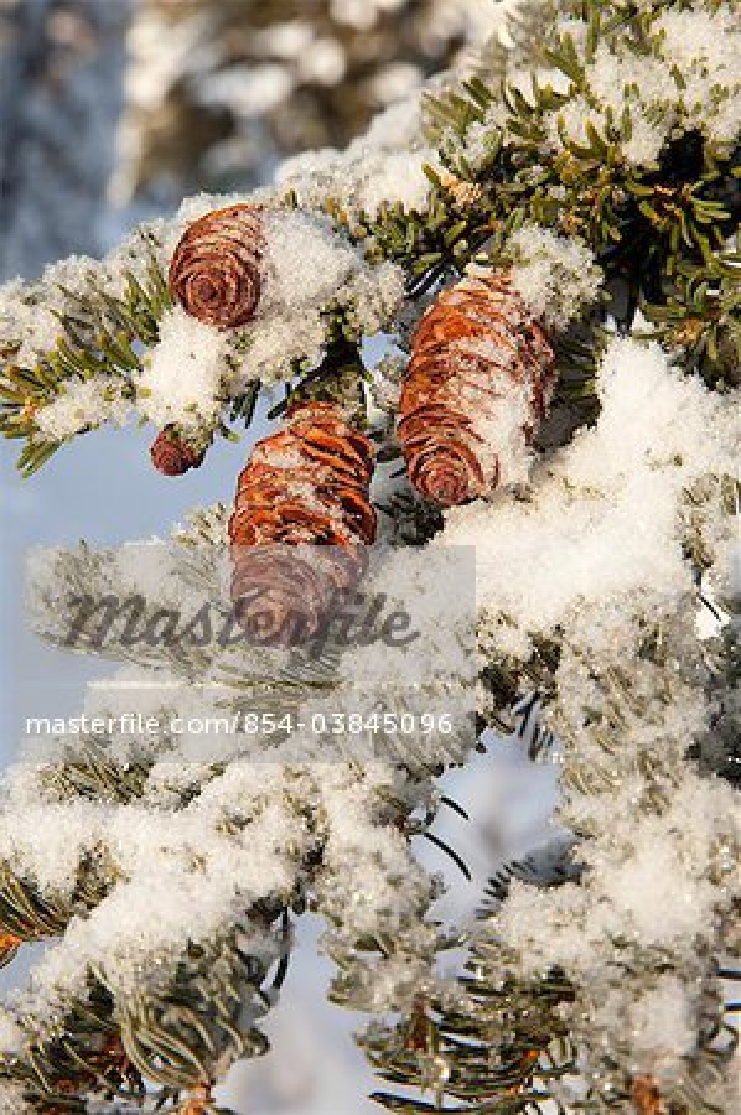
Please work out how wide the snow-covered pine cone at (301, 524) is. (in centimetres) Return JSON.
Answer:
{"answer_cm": 2.8}
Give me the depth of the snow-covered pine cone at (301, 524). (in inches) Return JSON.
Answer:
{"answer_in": 15.2}
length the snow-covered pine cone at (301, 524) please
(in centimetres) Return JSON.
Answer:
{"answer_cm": 4.8}
